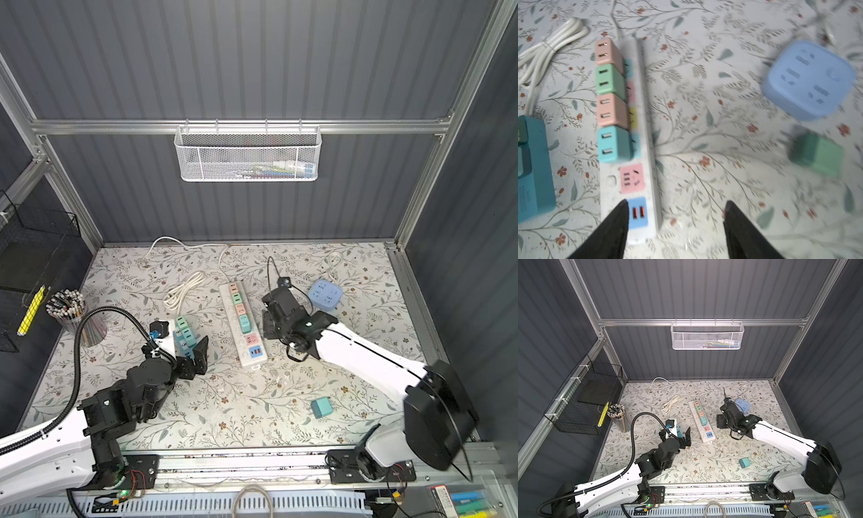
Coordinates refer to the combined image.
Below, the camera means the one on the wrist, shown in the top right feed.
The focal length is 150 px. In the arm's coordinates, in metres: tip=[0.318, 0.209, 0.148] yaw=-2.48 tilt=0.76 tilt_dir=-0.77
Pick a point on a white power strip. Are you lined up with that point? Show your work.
White power strip: at (647, 133)
Where the gripper would land if lowered vertically: (686, 186)
Offset right in the picture ~ -0.058 m
Offset up in the picture ~ 0.074 m
Picture right, in the arm's axes = (cos(yaw), sin(yaw)) = (cos(-2.48), sin(-2.48)) = (-0.789, -0.614)
Picture up, in the arm's axes = (-sin(yaw), cos(yaw)) = (0.614, -0.789)
Move = offset right * picture right + offset up * picture up = -0.058 * (-0.789, -0.614) + 0.074 * (0.614, -0.789) = (0.091, -0.023) m
Goal = tip + move = (0.318, 0.209) + (0.091, -0.023) = (0.409, 0.186) m
Length of the move = sqrt(0.091**2 + (-0.023)**2) = 0.094 m
Lined up (within 0.02 m)? 0.094 >= 0.02, so no
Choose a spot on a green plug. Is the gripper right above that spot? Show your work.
Green plug: at (815, 153)
Where the gripper would land if lowered vertically: (686, 186)
Offset right in the picture ~ 0.170 m
Offset up in the picture ~ 0.040 m
Picture right, in the arm's axes = (cos(yaw), sin(yaw)) = (cos(-2.48), sin(-2.48)) = (-0.789, -0.614)
Picture up, in the arm's axes = (-sin(yaw), cos(yaw)) = (0.614, -0.789)
Move = offset right * picture right + offset up * picture up = 0.170 * (-0.789, -0.614) + 0.040 * (0.614, -0.789) = (-0.110, -0.136) m
Goal = tip + move = (0.318, 0.209) + (-0.110, -0.136) = (0.208, 0.073) m
Length of the move = sqrt((-0.110)**2 + (-0.136)**2) = 0.175 m
Lined up (within 0.02 m)? 0.175 >= 0.02, so no
